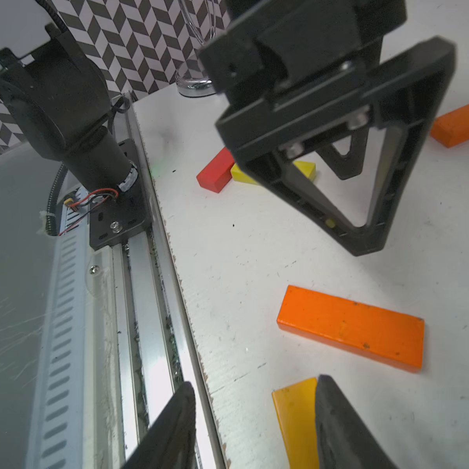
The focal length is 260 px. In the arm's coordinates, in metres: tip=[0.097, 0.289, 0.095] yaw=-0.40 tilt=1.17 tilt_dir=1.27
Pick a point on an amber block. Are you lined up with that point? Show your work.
Amber block: at (296, 422)
Going straight down, the gripper lands at: (272, 428)
Gap right in the image ≈ 0.014 m
Gap up in the image ≈ 0.000 m
Image right, in the arm's axes = (cos(yaw), sin(yaw)) = (cos(-0.40), sin(-0.40)) = (0.921, -0.389)
Image up, in the arm's axes = (-sin(yaw), cos(yaw)) = (0.389, 0.921)
Move = gap right * image right + gap up * image up = 0.014 * (0.921, -0.389) + 0.000 * (0.389, 0.921) = (0.013, -0.005) m
New position = tip + move = (0.097, 0.289) + (0.013, -0.005) = (0.110, 0.284) m
Length of the move = sqrt(0.013^2 + (-0.005)^2) = 0.014 m
Lined up (within 0.02 m)? 0.014 < 0.02, so yes
